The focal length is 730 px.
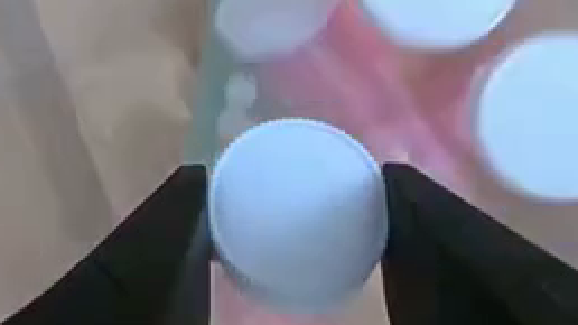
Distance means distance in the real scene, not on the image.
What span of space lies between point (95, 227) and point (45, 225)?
0.014m

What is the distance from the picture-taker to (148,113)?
18.8cm

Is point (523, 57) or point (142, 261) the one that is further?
point (523, 57)

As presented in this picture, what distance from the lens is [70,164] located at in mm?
191

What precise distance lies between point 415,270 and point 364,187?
0.58 inches

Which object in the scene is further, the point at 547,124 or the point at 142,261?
the point at 547,124

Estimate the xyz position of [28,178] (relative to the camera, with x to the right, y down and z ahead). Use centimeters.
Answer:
(-7.0, 0.4, 19.2)

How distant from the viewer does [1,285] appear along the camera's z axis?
19.7 cm

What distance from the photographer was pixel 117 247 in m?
0.078

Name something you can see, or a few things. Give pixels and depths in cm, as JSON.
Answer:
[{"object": "pink bottle", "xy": [296, 207], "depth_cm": 9.6}]

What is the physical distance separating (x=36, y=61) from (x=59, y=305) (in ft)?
0.448

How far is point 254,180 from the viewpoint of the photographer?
0.097m

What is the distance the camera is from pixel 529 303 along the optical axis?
0.068 metres

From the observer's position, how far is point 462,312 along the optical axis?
75 millimetres

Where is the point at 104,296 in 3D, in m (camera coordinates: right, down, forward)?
(-0.017, 0.012, 0.067)

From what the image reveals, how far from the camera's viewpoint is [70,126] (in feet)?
0.622

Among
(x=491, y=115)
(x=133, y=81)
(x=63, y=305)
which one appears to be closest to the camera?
(x=63, y=305)
